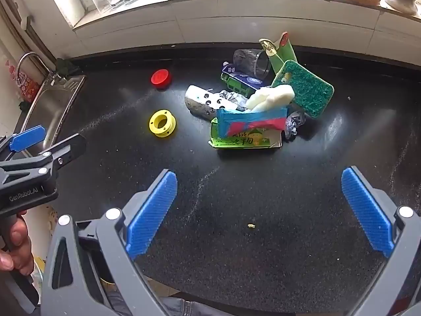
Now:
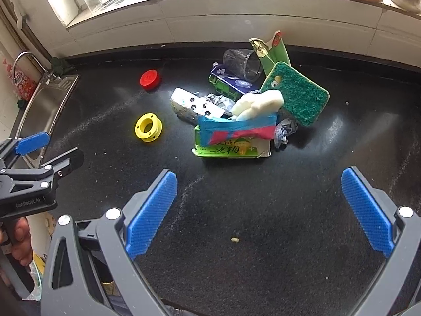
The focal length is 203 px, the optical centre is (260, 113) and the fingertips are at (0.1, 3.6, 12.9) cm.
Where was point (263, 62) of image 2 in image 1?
[272, 61]
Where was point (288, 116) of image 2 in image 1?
[297, 109]
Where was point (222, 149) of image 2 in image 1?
[236, 140]
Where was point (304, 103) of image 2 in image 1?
[312, 96]
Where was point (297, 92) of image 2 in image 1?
[305, 87]
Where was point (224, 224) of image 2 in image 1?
[240, 212]
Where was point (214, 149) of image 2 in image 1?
[229, 140]
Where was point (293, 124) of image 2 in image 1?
[301, 116]
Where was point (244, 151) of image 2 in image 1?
[257, 142]
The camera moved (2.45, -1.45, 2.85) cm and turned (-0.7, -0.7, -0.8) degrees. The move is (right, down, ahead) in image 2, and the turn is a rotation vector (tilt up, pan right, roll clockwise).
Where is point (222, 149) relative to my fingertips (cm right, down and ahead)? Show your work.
Same point in image 1: (236, 140)
Lens distortion: too large to triangulate
Estimated depth ≈ 32.1 cm
Right of the camera ≈ -6.2 cm
Down from the camera ≈ 5.7 cm
Offset = (right, down, depth) − fingertips = (-6.2, 5.7, 32.1) − (0.1, 3.6, 12.9) = (-6.3, 2.1, 19.2) cm
Between the fingers? no
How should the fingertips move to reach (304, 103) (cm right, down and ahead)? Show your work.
Same point in image 1: (312, 96)
Lens distortion: small
Corrected for the turn = (312, 96) rotated by (0.7, 0.7, 0.8) degrees = (315, 94)
Parallax in x = 315 − 304 = 11 px
Pixels from centre = 315 − 260 = 55 px
Depth = (focal length × move right − pixels from centre × move ahead) / parallax = (203 × 2.45 − 55 × 2.85) / 11 = (497.35 − 156.75) / 11 = 340.6 / 11 = 31.0 cm
Right of the camera ≈ 6.8 cm
Down from the camera ≈ -1.7 cm
Offset = (right, down, depth) − fingertips = (6.8, -1.7, 31.0) − (0.1, 3.6, 12.9) = (6.7, -5.3, 18.1) cm
Between the fingers? no
